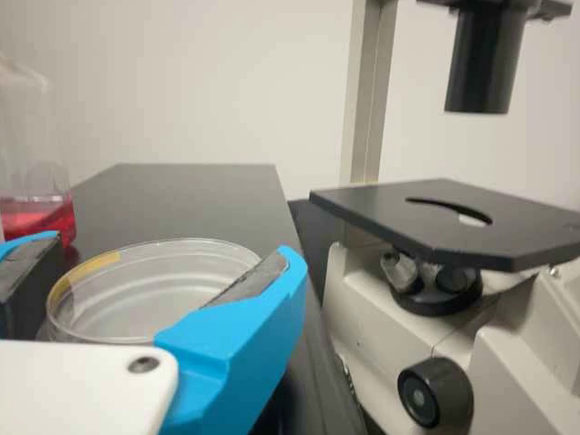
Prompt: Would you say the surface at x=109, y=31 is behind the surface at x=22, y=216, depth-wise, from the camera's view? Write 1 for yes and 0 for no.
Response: 1

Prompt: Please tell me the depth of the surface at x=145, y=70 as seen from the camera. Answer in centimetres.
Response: About 91.4 centimetres

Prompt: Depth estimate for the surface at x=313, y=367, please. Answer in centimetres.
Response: About 17.4 centimetres

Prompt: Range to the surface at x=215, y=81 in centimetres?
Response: About 93.0 centimetres

